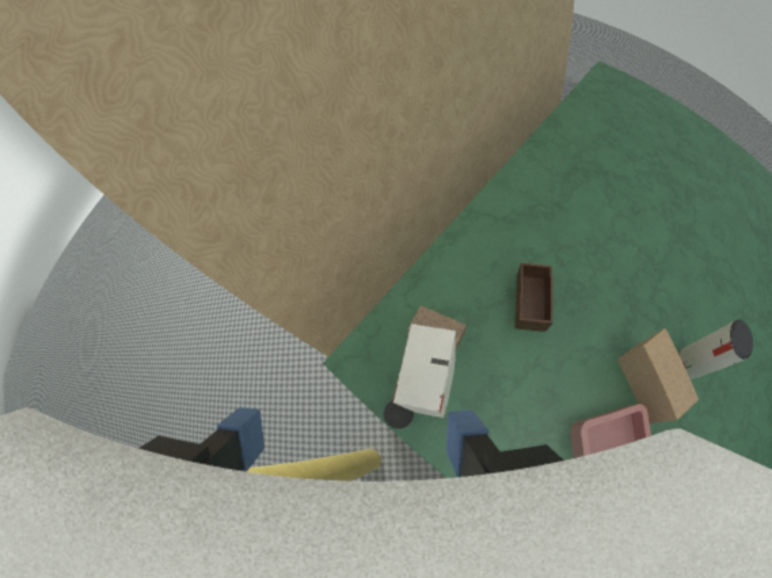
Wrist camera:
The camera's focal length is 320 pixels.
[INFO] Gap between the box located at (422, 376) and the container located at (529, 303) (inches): 4.0 inches
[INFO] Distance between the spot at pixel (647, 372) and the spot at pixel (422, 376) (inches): 12.2 inches
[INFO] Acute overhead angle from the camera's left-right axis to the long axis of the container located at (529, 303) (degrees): 79 degrees
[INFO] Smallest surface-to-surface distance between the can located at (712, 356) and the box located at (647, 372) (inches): 2.0 inches
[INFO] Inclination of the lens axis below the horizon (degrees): 63 degrees
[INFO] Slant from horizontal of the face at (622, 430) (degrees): 0 degrees
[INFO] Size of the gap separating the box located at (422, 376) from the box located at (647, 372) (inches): 9.6 inches
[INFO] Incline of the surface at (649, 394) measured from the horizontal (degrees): 90 degrees
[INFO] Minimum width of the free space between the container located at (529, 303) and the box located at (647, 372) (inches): 4.8 inches
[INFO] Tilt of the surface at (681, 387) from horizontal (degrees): 0 degrees
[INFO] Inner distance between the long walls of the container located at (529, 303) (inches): 1.6 inches
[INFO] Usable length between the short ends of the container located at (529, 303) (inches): 3.1 inches
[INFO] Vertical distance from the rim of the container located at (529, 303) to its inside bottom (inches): 1.4 inches
